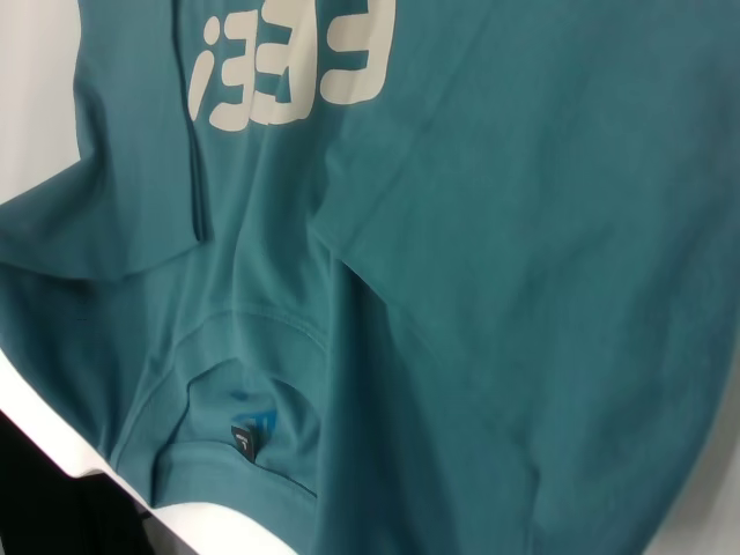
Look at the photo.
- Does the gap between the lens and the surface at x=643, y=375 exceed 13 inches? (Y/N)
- N.
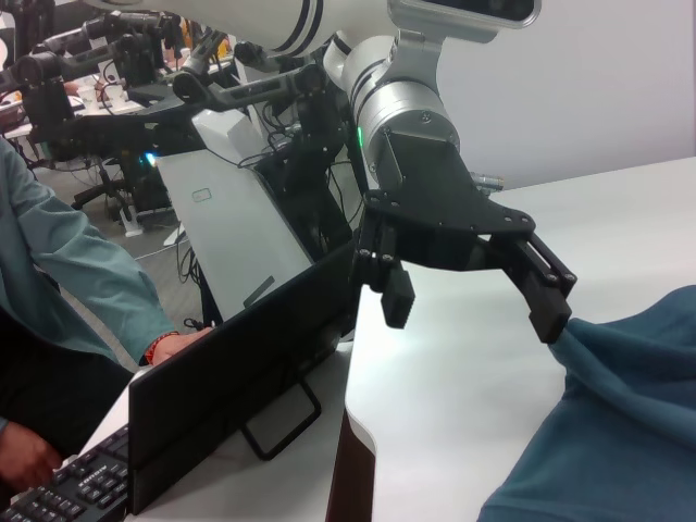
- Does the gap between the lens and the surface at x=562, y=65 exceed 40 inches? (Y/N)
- N.
